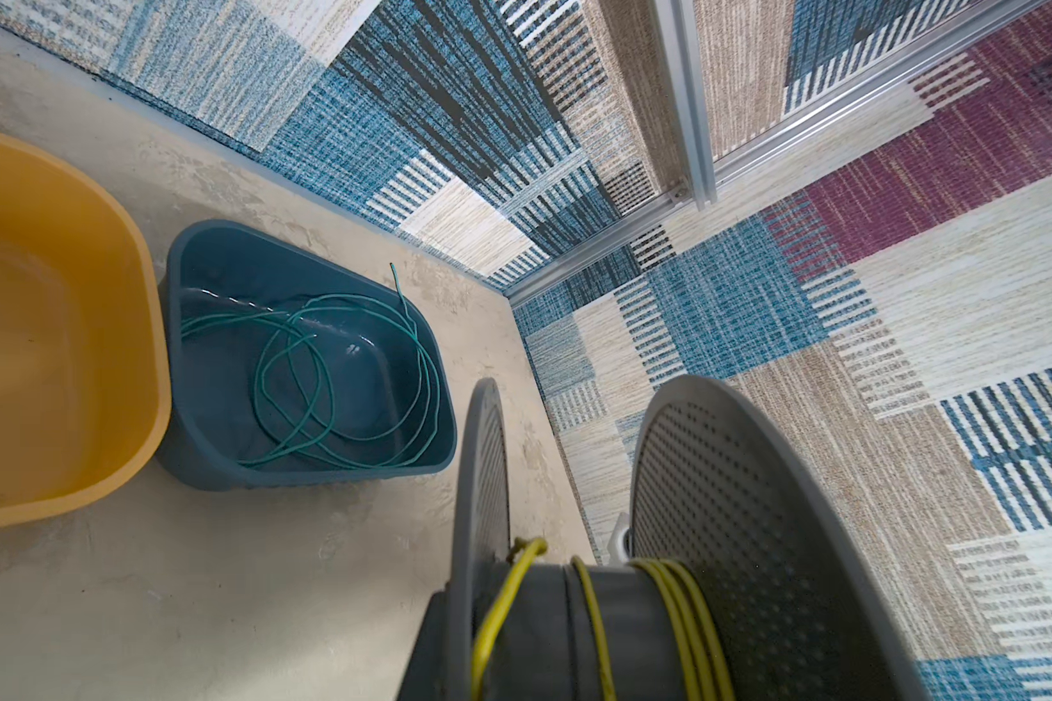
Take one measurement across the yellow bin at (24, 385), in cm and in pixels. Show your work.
Physical size ~ 16.3 cm
Opposite edges: (23, 143), (23, 521)
Size in the image = 521 - 143 = 378 px
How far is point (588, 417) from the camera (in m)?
0.825
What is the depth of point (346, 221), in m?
0.509
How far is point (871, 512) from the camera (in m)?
0.592
